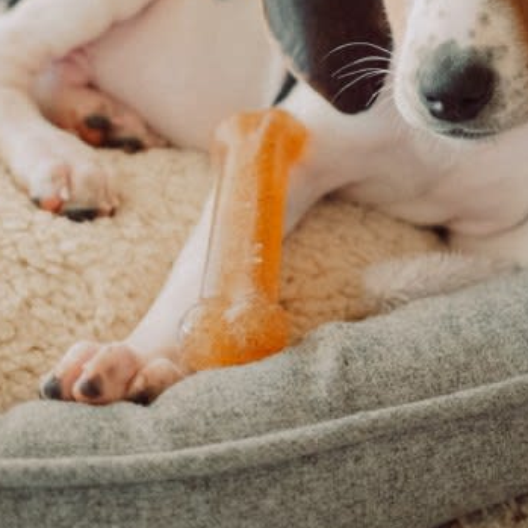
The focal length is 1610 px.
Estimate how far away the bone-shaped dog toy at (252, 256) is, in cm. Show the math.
Edges: (268, 110), (232, 367)
Actual size ≈ 10.6 cm
Apparent size = √((268 − 232)² + (367 − 110)²) = 260 px
Distance = focal length × actual size ÷ apparent size = 1610 × 10.6 ÷ 260 = 65.6 cm
